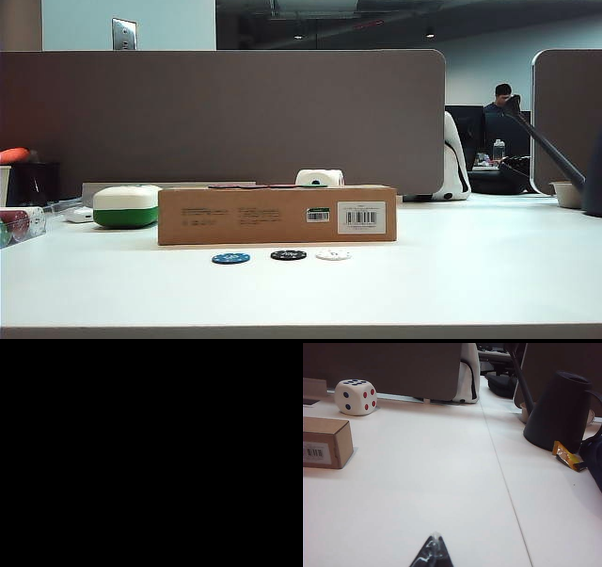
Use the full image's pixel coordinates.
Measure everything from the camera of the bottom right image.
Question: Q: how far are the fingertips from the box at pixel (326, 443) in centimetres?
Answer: 33.1 cm.

